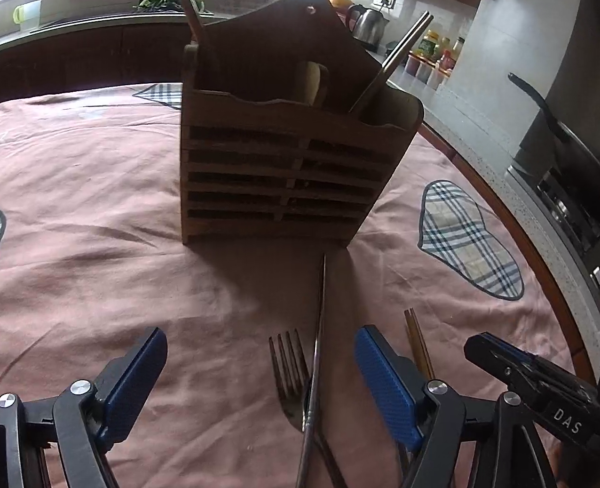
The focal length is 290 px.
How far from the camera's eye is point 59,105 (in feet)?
0.907

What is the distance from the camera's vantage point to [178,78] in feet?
3.241

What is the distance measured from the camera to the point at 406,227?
0.299 meters

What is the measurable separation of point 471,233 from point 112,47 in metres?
1.261

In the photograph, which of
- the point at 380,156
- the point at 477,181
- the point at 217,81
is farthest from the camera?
the point at 477,181

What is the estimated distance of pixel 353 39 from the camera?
6.71 inches

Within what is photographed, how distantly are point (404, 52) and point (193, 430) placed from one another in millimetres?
286

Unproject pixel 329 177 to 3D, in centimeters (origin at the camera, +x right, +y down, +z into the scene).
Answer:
(2.0, -4.4, 18.7)

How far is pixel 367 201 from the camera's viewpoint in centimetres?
21.4

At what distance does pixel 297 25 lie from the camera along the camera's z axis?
0.507ft

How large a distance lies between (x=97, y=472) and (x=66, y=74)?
1332 millimetres

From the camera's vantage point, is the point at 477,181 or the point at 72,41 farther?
the point at 72,41

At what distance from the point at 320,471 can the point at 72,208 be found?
0.259 meters

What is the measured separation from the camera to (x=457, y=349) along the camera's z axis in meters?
0.213

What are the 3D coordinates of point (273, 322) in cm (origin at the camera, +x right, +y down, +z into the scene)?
(-1.6, 5.0, 18.1)

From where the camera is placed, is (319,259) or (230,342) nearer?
(230,342)

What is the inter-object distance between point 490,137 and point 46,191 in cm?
95.1

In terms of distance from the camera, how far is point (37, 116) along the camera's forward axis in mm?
246

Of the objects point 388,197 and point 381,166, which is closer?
point 381,166

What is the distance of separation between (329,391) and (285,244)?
0.115 meters

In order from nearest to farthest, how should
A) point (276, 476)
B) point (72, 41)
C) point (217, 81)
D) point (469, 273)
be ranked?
1. point (276, 476)
2. point (217, 81)
3. point (469, 273)
4. point (72, 41)

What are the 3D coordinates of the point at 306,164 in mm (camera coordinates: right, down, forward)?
(5, -49, 176)

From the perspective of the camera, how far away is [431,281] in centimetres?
25.7
